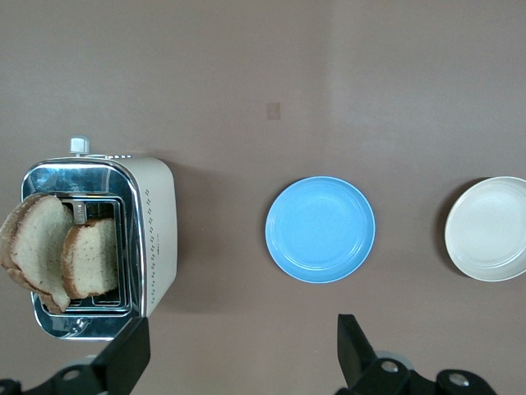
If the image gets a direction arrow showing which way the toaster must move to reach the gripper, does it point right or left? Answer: right
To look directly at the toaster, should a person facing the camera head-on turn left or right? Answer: right
